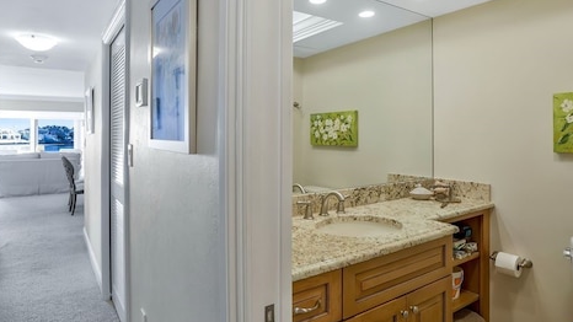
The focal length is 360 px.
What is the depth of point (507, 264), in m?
2.162
